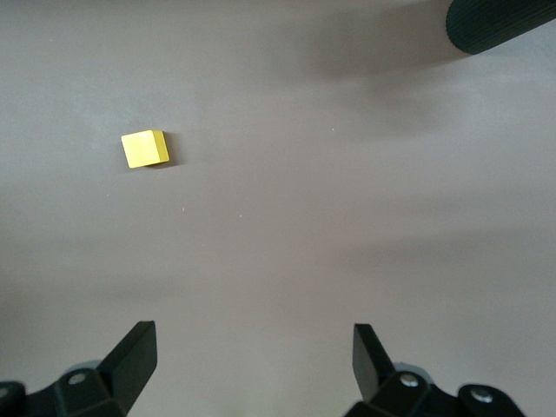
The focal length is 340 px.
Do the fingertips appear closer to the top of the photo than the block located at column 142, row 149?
no
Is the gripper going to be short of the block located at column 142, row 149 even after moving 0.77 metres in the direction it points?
no
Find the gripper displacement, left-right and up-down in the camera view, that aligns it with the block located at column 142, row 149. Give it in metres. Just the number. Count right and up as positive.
-0.193, 0.110
